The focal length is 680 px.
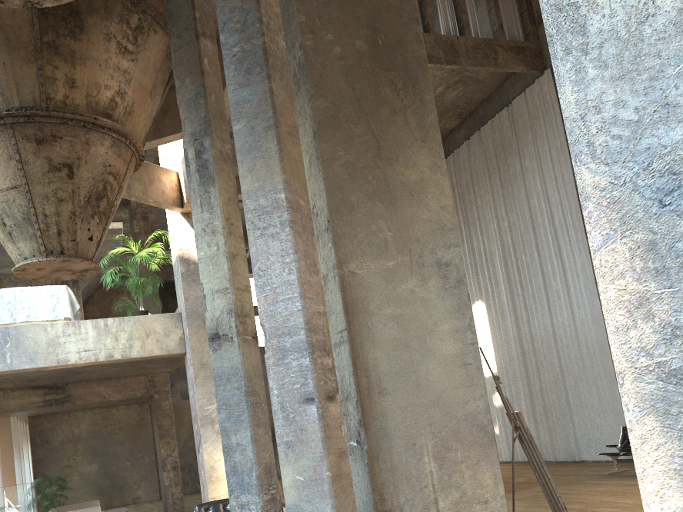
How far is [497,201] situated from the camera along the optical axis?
17.4m

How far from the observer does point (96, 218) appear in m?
6.98

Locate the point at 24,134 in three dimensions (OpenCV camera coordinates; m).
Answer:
(-2.91, -1.11, 6.48)

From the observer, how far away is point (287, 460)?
3.90 m

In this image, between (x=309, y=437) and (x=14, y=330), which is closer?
(x=309, y=437)

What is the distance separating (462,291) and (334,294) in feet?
3.43

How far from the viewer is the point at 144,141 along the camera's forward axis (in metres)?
7.66

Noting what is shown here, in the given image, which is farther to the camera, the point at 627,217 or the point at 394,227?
the point at 394,227

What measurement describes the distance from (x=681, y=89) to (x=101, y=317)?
27358mm

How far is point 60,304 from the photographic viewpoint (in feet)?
38.6

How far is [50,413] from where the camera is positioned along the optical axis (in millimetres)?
25056

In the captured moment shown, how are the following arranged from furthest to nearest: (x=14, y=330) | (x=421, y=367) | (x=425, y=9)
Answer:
1. (x=425, y=9)
2. (x=14, y=330)
3. (x=421, y=367)

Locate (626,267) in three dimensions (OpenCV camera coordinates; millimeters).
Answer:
(620, 26, 1467)

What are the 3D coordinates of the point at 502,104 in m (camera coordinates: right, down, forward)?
(4.01, -3.74, 17.32)

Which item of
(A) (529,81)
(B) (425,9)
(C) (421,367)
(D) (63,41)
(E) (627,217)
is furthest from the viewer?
(A) (529,81)

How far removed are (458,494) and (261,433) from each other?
5.81ft

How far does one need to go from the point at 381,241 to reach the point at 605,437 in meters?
10.9

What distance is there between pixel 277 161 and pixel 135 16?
3.61 metres

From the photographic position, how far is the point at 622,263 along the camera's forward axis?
147cm

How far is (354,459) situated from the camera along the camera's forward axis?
486cm

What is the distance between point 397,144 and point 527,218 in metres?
11.5

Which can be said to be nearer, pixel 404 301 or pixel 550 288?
pixel 404 301

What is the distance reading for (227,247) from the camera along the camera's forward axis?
19.5ft
